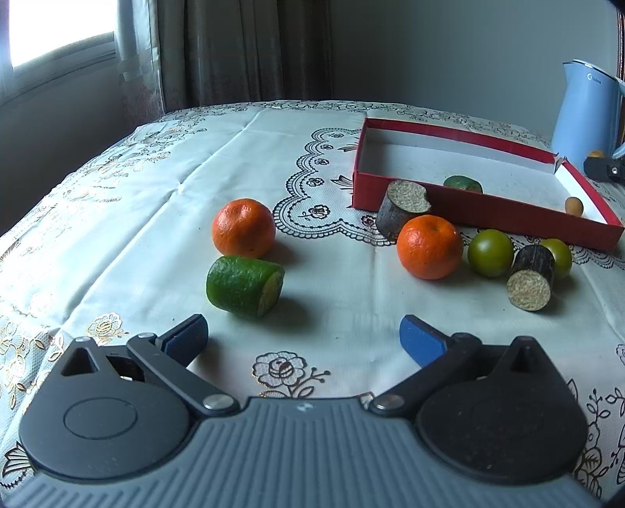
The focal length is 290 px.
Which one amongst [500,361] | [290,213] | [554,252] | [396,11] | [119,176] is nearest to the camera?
[500,361]

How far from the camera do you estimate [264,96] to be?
35.64 inches

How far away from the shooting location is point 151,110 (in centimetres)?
64.0

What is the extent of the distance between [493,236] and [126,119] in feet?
2.899

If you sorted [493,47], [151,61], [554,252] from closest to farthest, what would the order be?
[554,252]
[151,61]
[493,47]

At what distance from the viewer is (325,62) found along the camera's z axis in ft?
3.709

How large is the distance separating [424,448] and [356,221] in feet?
0.653

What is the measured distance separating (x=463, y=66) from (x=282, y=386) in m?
1.251

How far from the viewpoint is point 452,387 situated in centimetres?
6.0

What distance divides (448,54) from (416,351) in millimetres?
1222

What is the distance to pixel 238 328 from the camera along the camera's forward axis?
0.509ft

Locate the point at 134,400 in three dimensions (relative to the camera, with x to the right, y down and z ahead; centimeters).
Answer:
(-4.2, 3.7, 5.5)

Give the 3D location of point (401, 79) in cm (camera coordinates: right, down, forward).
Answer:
(40.5, -70.7, 103.0)

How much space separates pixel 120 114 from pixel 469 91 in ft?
4.106

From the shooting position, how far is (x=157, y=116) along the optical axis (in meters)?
0.646

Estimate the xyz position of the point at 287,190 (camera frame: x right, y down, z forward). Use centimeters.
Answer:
(-1.7, -5.6, 27.5)

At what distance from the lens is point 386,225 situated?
20.9 centimetres

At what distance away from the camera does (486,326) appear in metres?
0.147

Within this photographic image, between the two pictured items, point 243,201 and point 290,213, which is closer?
point 243,201

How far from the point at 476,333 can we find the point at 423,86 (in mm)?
1185

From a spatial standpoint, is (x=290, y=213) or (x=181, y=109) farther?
(x=181, y=109)

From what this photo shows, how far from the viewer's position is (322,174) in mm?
298

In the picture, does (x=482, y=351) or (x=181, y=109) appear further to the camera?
(x=181, y=109)
